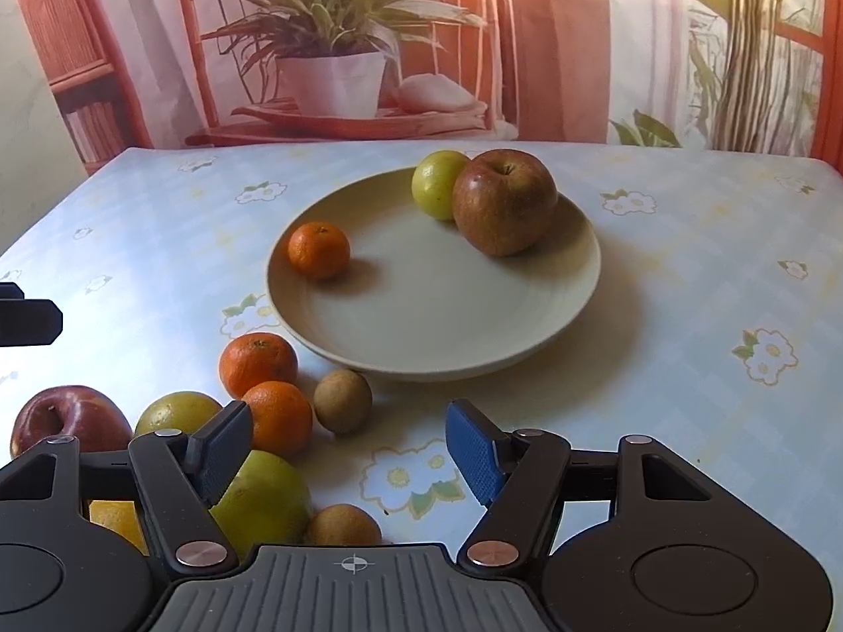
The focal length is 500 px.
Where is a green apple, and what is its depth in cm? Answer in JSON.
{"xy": [435, 175], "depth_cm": 31.5}
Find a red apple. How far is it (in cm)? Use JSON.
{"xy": [505, 195], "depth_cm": 26.2}
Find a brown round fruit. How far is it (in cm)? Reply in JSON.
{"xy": [343, 393], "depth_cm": 21.7}
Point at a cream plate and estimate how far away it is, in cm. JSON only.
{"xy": [421, 306], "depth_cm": 28.0}
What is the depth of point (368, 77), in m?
0.54
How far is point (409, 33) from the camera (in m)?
0.49
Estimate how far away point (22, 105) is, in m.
0.81
